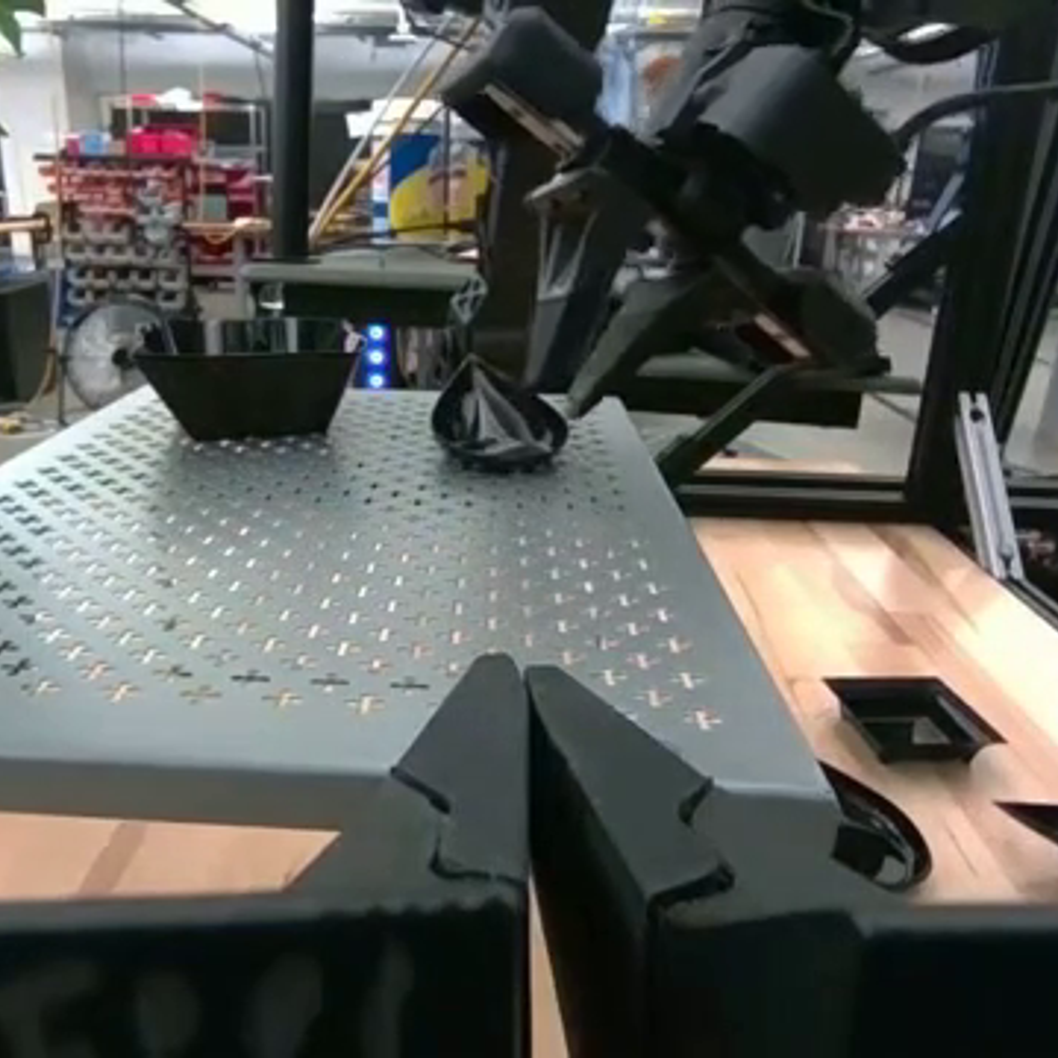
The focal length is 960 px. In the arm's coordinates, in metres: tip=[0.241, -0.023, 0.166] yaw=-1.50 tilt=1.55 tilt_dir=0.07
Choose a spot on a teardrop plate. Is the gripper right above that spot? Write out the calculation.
Teardrop plate: pixel (498, 421)
Going straight down, the gripper lands at: (523, 908)
Gap right in the picture ~ 0.007 m (measured parallel to the ground, though from here the point appears left of the landing spot)
Gap up in the picture ~ 0.234 m
Picture right, in the arm's axes = (cos(yaw), sin(yaw)) = (cos(-1.50), sin(-1.50)) = (0.071, -0.997)
Picture up, in the arm's axes = (-sin(yaw), cos(yaw)) = (0.997, 0.071)
Move = gap right * picture right + gap up * picture up = 0.007 * (0.071, -0.997) + 0.234 * (0.997, 0.071) = (0.234, 0.010) m
Goal = tip + move = (0.241, -0.023) + (0.234, 0.010) = (0.475, -0.013) m
Distance to move = sqrt(0.234**2 + 0.010**2) = 0.234 m
Lined up (within 0.02 m)? 0.234 >= 0.02, so no
